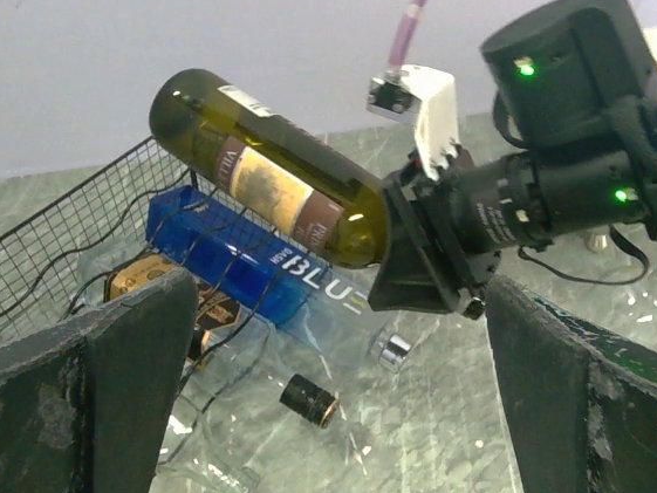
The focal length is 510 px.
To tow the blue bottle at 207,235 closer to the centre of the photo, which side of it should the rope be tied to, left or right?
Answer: Right
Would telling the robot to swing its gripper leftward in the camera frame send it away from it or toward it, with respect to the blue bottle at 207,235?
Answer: Toward it
